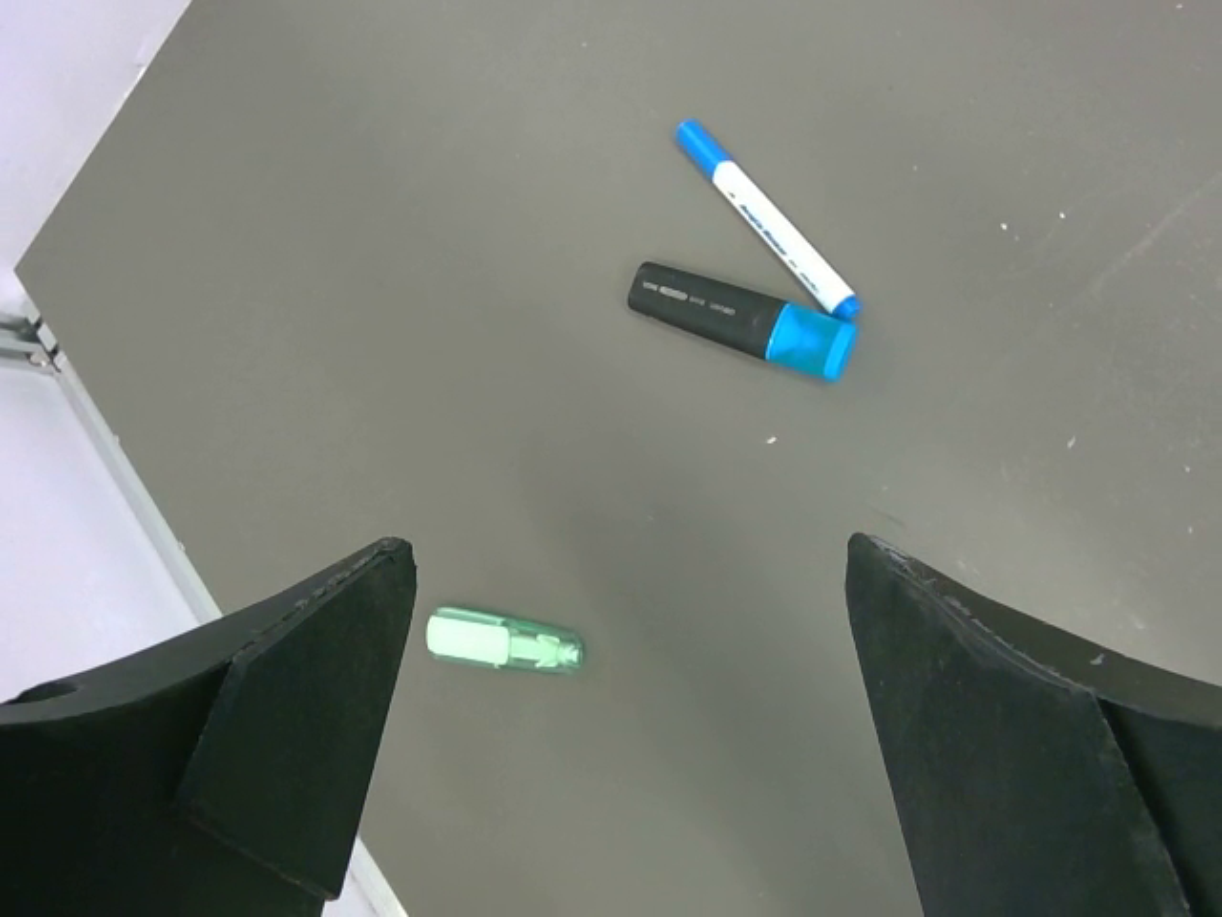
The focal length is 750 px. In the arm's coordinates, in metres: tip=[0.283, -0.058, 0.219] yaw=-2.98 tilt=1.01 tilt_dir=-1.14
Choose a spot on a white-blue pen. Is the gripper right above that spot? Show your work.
White-blue pen: pixel (816, 276)
Spot straight below the gripper: (803, 538)
Error right in the image ≈ 0.011 m
Error up in the image ≈ 0.115 m
Image right, in the arm's axes = (cos(yaw), sin(yaw)) = (cos(-2.98), sin(-2.98)) = (-0.987, -0.161)
Image up, in the arm's axes = (-sin(yaw), cos(yaw)) = (0.161, -0.987)
Move = error right × image right + error up × image up = 0.011 × (-0.987, -0.161) + 0.115 × (0.161, -0.987) = (0.008, -0.115) m
Target = tip + move = (0.283, -0.058) + (0.008, -0.115) = (0.291, -0.173) m
Distance to move = √(0.008² + (-0.115)²) = 0.115 m
Lined up (within 0.02 m)? 0.115 ≥ 0.02, so no
